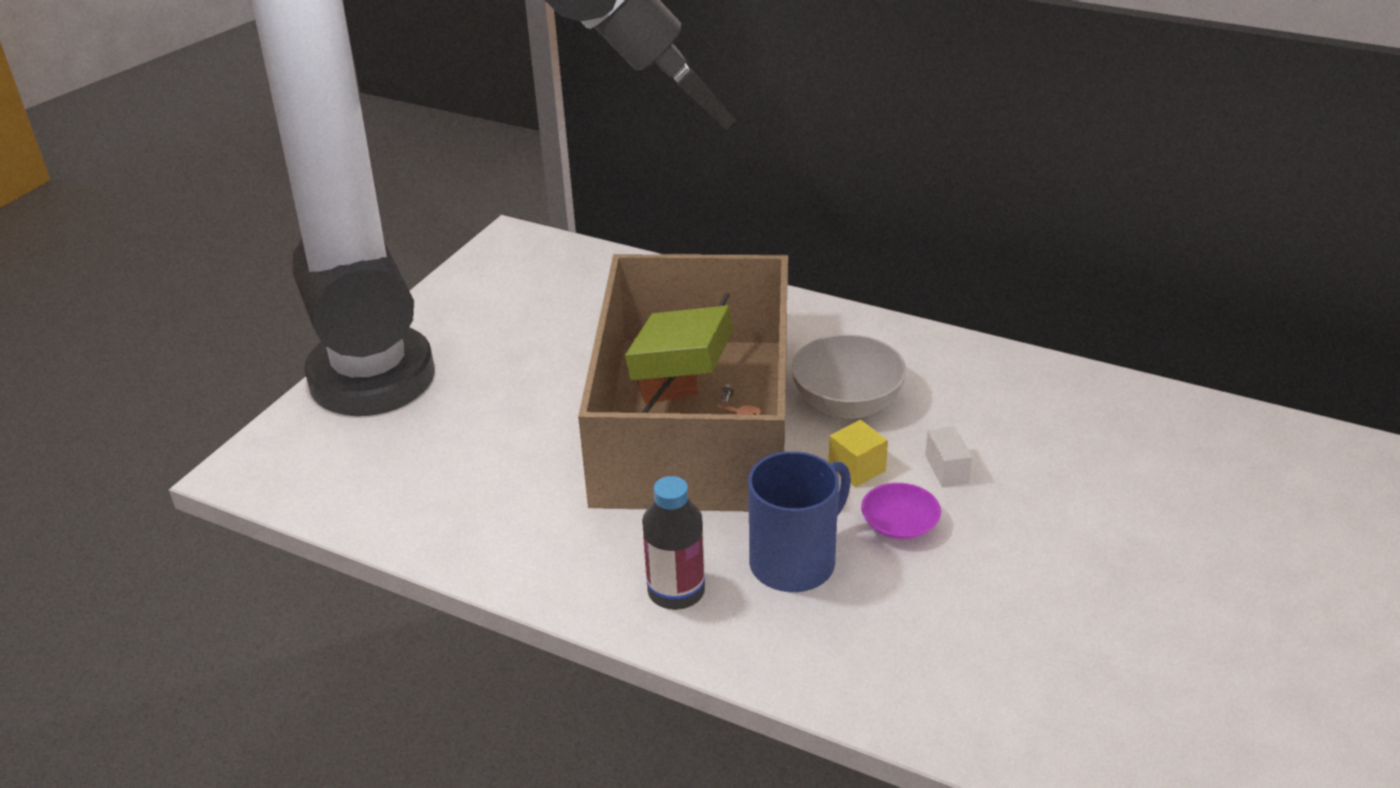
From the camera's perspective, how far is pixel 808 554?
48.83 inches

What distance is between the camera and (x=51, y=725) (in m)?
2.276

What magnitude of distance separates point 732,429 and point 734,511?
10.7 cm

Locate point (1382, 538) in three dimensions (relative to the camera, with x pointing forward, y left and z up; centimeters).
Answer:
(130.3, -66.5, -14.1)

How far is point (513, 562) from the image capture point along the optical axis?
131.1 cm

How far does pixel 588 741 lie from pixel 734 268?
1.021m

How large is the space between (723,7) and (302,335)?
1785 mm

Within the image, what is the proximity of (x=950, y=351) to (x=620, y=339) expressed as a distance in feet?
1.269

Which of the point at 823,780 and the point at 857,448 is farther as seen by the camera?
the point at 823,780

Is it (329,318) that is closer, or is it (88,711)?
(329,318)

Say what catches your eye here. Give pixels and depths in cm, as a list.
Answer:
- bottle (673, 546): 120.5 cm
- block (948, 456): 136.3 cm

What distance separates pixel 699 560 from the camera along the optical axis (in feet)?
4.047

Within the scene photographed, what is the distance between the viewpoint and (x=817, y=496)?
1.289 meters

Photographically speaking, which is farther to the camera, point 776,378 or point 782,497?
point 776,378

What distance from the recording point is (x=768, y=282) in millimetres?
1536

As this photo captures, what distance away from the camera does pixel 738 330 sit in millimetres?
1580

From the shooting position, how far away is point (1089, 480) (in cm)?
138.2

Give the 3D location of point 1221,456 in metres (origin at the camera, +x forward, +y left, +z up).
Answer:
(1.406, -0.548, -0.066)
